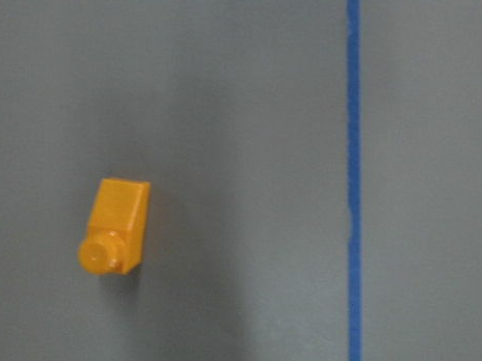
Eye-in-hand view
Estimate the small orange studded plastic brick's real width, not how big it looks in the image. [centimeters] -> 4.0
How far away from the viewer does the small orange studded plastic brick sit (centimeters)? -> 32.6
What's the overall length of the small orange studded plastic brick (centimeters)? -> 7.0
